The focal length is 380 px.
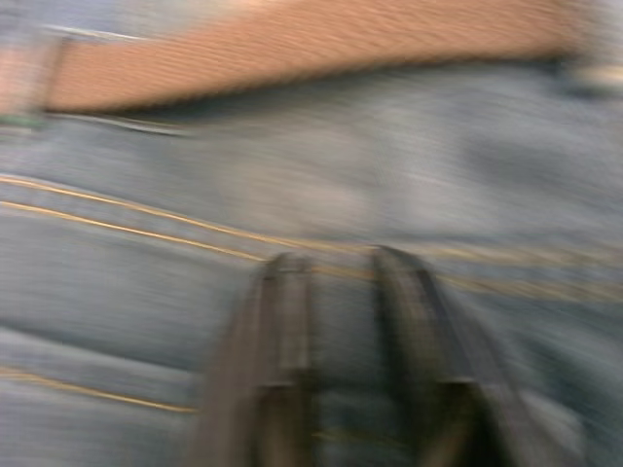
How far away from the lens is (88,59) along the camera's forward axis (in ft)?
0.445

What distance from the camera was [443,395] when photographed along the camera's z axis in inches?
2.36

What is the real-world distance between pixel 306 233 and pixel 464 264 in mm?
42

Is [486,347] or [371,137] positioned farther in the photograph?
[371,137]

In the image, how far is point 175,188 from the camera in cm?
11.2

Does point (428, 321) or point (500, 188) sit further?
point (500, 188)

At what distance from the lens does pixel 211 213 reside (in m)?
0.110

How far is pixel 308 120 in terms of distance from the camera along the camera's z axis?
0.383ft

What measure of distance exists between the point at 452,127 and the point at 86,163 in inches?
4.37

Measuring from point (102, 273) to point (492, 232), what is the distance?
4.09 inches

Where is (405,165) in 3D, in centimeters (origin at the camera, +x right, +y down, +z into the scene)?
(2.6, -1.8, 10.3)

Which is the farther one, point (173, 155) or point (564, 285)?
point (173, 155)

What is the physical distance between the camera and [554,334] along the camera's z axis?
84mm

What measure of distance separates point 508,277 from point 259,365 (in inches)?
2.50

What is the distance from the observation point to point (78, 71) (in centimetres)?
13.5

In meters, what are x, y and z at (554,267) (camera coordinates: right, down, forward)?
(0.057, 0.008, 0.088)

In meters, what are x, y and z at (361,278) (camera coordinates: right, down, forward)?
(0.013, 0.012, 0.098)

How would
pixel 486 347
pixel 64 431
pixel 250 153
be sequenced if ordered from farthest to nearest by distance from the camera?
pixel 250 153, pixel 64 431, pixel 486 347

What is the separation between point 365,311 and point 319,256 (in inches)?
0.75

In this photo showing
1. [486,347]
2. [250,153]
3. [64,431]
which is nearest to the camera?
[486,347]

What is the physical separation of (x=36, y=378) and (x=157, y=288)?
35mm

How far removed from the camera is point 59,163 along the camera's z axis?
122 millimetres

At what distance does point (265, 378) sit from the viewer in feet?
0.196
